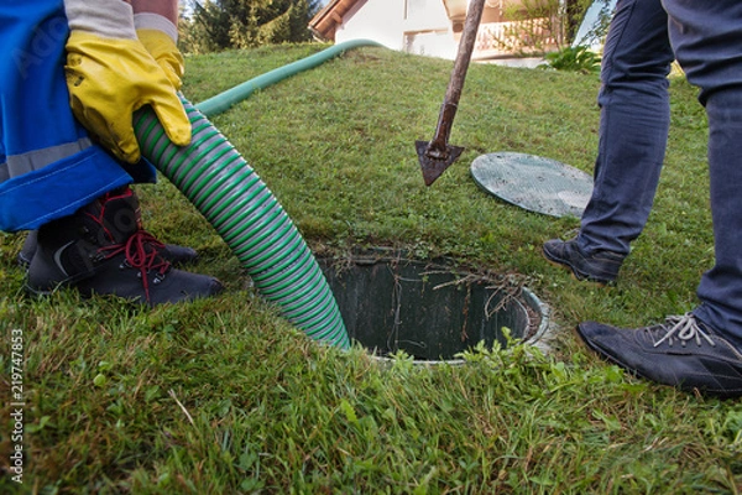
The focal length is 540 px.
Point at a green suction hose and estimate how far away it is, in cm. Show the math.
Location: (245, 220)
Endpoints: (151, 109), (349, 344)
Size in pixels = √((349 − 151)² + (344 − 109)²) = 307 px
Actual size ≈ 53.5 cm
Distance = focal length × actual size ÷ size in pixels = 540 × 53.5 ÷ 307 = 94.1 cm
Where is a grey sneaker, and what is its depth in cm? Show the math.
Location: (584, 262)
Endpoints: (543, 248), (617, 272)
Size in pixels = √((617 − 543)² + (272 − 248)²) = 78 px
Actual size ≈ 17.4 cm
Distance = focal length × actual size ÷ size in pixels = 540 × 17.4 ÷ 78 = 120.5 cm
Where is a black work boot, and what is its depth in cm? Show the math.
Location: (110, 256)
Endpoints: (38, 239), (221, 286)
Size in pixels = √((221 − 38)² + (286 − 239)²) = 189 px
Actual size ≈ 32.6 cm
Distance = focal length × actual size ÷ size in pixels = 540 × 32.6 ÷ 189 = 93.1 cm
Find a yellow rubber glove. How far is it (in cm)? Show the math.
Location: (120, 92)
Endpoints: (68, 40), (184, 145)
Size in pixels = √((184 − 68)² + (145 − 40)²) = 156 px
Actual size ≈ 24.0 cm
Distance = focal length × actual size ÷ size in pixels = 540 × 24.0 ÷ 156 = 83.1 cm
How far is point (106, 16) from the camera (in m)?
0.847
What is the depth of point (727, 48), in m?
0.760
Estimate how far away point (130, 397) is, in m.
0.688
